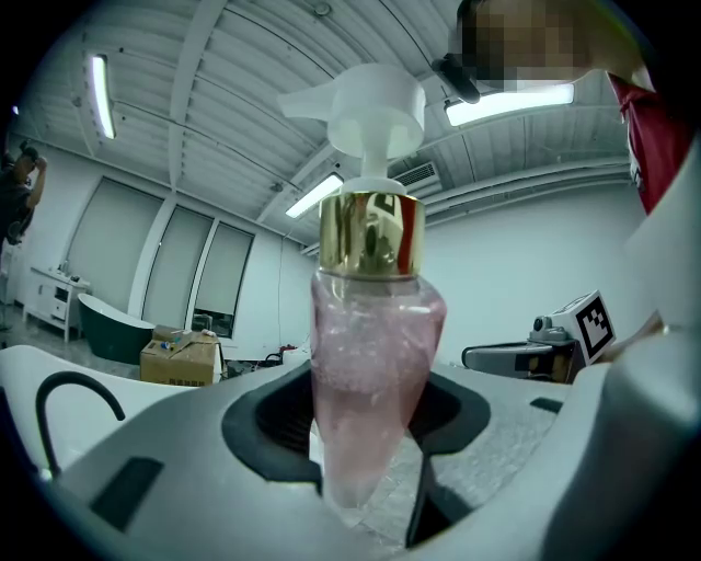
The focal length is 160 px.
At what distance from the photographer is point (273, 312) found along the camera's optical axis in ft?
10.938

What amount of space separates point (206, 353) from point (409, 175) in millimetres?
3034

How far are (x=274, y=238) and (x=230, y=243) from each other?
975mm

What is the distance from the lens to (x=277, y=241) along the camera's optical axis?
361.3 cm

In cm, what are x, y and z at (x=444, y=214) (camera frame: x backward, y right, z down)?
(-224.0, 137.4, -99.6)

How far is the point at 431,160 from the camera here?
1.681 meters

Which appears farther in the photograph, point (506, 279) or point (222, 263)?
point (222, 263)

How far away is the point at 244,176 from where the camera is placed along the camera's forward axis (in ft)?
6.855

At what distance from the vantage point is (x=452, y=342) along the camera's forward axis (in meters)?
1.844

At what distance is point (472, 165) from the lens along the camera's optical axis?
1.582m

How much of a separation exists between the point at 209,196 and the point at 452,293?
4345mm

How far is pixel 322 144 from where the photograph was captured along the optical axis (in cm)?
163.1

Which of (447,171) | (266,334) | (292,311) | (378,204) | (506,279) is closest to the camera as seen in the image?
(378,204)

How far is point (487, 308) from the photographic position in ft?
5.507

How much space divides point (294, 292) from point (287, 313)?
0.533 metres

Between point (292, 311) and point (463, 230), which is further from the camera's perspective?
point (292, 311)

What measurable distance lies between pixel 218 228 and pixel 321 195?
7.823ft

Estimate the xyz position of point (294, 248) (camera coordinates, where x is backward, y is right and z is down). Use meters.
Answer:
(-3.902, -1.454, -0.778)

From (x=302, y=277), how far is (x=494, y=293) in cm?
375.5

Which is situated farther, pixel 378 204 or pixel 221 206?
pixel 221 206

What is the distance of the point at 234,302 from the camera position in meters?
2.872

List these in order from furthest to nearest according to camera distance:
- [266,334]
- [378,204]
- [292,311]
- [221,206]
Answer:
[292,311], [266,334], [221,206], [378,204]

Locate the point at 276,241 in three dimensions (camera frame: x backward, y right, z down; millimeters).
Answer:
(-3592, -1778, -887)
